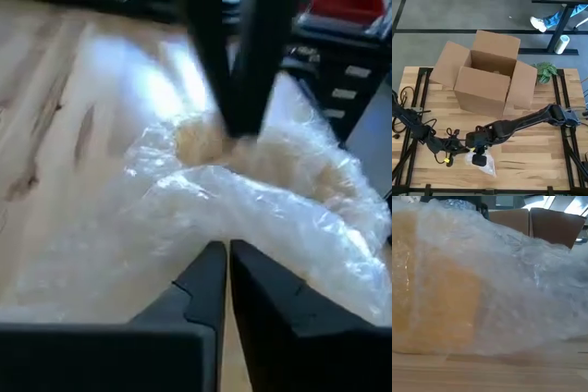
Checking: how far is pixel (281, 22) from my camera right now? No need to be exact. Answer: 8 centimetres
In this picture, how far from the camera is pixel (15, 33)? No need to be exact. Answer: 41 centimetres
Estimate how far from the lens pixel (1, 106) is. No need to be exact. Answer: 30 centimetres
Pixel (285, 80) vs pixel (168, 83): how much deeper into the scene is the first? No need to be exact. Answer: 7 centimetres
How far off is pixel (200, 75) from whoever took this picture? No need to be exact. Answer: 42 centimetres
